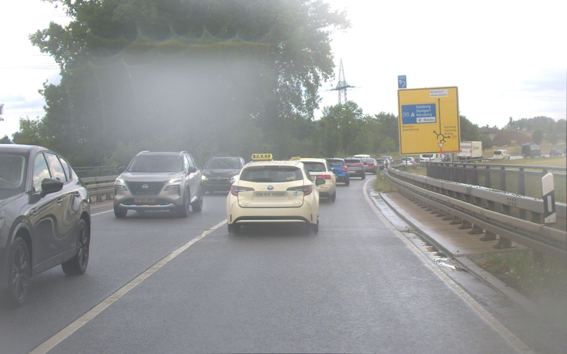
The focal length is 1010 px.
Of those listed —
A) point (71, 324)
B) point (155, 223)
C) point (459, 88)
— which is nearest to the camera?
point (71, 324)

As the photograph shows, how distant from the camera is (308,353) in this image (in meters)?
7.91

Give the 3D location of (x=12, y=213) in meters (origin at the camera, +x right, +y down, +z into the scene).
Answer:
(-2.80, 0.42, 10.53)

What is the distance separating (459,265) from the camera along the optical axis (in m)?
14.1

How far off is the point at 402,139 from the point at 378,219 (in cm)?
4518

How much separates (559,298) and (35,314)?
17.0 ft

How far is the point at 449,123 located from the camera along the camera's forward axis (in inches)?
2697

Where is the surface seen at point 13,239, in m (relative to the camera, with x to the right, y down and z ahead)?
(-2.76, 0.67, 10.40)

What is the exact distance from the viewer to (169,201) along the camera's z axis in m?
25.6

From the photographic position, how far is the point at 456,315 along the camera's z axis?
32.1 feet

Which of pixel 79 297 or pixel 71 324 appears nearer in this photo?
pixel 71 324

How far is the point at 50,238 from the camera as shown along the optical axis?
441 inches

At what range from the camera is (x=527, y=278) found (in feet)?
39.0

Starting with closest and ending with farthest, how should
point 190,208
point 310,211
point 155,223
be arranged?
point 310,211, point 155,223, point 190,208

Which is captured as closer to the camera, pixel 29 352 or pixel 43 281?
pixel 29 352

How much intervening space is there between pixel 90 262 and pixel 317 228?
20.6 ft

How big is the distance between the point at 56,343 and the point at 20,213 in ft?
8.40

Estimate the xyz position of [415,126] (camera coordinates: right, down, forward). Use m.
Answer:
(9.14, -3.18, 68.86)

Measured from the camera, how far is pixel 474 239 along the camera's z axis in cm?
1704

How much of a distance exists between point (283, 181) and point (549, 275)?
7507 mm

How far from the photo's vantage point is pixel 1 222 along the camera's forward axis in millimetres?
10410

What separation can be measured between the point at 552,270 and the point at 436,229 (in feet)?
26.8

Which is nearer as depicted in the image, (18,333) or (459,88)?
(18,333)
